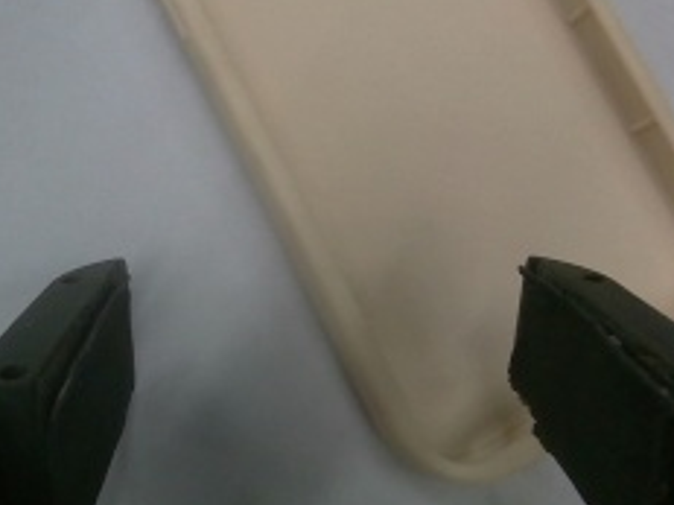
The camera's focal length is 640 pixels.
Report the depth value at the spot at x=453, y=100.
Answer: Estimated at 0.132 m.
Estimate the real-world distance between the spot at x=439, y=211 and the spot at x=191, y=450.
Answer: Straight line: 0.064 m.
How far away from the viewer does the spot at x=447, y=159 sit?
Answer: Estimated at 0.129 m.
